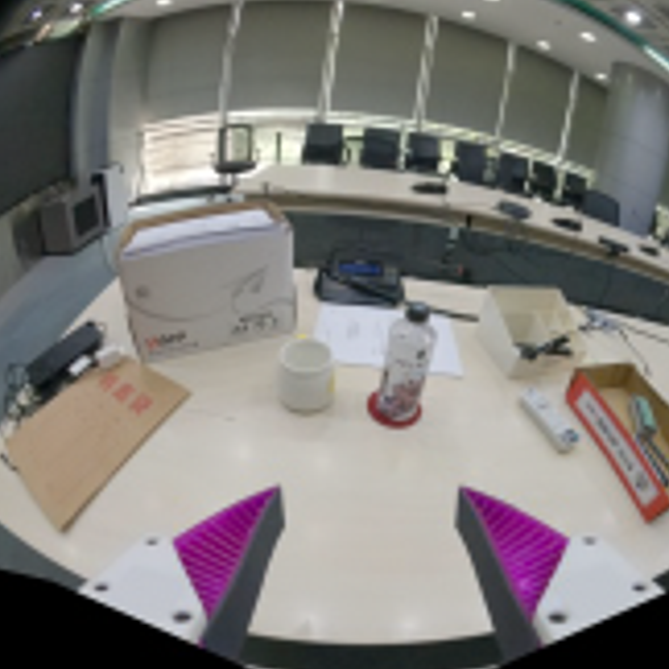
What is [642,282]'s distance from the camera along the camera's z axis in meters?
1.95

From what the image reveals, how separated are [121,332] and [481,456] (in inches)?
29.90

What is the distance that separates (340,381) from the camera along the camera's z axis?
622 mm

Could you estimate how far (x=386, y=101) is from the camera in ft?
14.31

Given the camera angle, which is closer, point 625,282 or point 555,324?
point 555,324

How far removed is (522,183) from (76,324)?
603.3 cm

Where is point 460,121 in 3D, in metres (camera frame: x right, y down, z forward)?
(1.812, -3.306, 4.574)

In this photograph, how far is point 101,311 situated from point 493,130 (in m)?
5.88

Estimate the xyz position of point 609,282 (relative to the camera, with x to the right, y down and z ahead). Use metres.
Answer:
(1.843, -0.391, 1.911)

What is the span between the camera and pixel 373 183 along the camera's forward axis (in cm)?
206.6

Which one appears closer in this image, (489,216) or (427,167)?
(489,216)

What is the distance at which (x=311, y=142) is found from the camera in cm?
426.0

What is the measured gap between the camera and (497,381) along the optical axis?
644 millimetres

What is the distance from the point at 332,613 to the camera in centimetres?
30.8

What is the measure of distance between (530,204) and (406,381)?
2500 mm

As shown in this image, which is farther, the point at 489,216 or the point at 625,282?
the point at 625,282

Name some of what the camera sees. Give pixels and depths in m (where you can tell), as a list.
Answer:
- orange-red box [642,435]
- small white cup [307,377]: 0.516 m
- white table [365,510]: 0.425 m
- white box-like appliance [208,278]: 0.587 m
- clear plastic water bottle [406,361]
- brown flat envelope [84,435]: 0.471 m

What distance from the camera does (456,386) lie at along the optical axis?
62.7 centimetres
